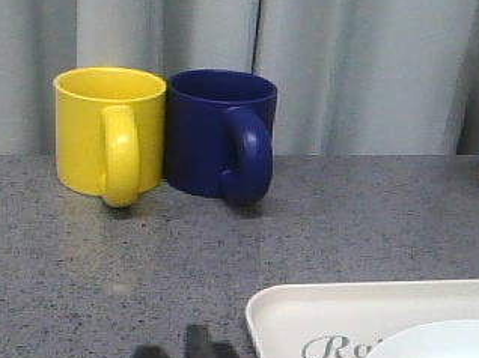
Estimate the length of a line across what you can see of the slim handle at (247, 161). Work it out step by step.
Actual size ≈ 6.9 cm
Edges: (243, 203), (252, 112)
Apparent size = sqrt((252 - 243)^2 + (203 - 112)^2) = 91 px
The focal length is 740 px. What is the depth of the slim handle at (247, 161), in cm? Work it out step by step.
Distance = focal length * actual size / apparent size = 740 * 6.9 / 91 = 56.1 cm
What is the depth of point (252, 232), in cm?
54.0
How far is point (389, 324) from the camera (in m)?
0.442
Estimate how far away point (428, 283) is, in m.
0.465
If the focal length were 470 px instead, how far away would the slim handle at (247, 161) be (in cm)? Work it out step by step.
Distance = focal length * actual size / apparent size = 470 * 6.9 / 91 = 35.6 cm
